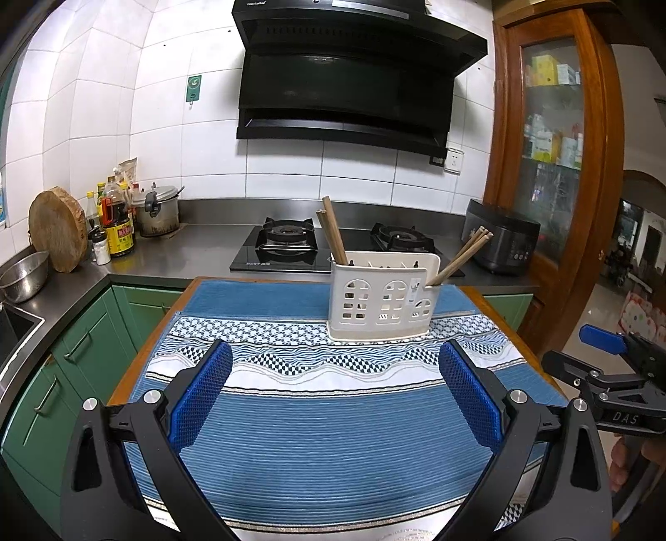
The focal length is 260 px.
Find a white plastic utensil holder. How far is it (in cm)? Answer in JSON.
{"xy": [382, 297], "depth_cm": 40.3}
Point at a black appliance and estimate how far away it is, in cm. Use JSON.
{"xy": [366, 72], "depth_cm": 79.5}
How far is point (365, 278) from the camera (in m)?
0.39
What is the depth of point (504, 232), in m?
0.76
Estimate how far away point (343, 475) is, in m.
0.22
